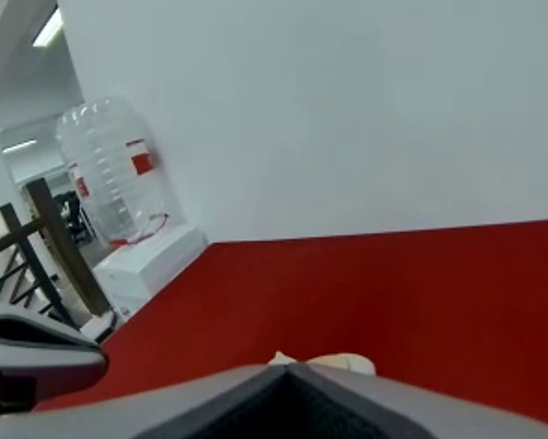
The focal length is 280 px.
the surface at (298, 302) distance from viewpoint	54 cm
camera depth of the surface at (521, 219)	52 cm
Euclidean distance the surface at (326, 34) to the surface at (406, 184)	38 cm
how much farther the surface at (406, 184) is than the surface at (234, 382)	53 cm
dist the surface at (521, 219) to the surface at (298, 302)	55 cm
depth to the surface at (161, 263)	79 cm
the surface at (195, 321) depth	58 cm
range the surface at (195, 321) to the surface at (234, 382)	55 cm
